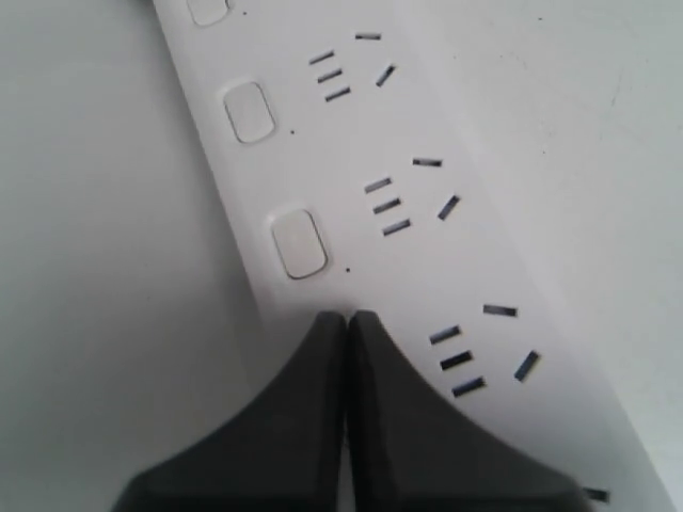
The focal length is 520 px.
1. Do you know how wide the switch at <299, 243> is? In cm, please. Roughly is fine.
Looks like 1 cm.
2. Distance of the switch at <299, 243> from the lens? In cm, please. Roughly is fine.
Roughly 13 cm.
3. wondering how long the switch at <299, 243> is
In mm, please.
Best guess, 16 mm.
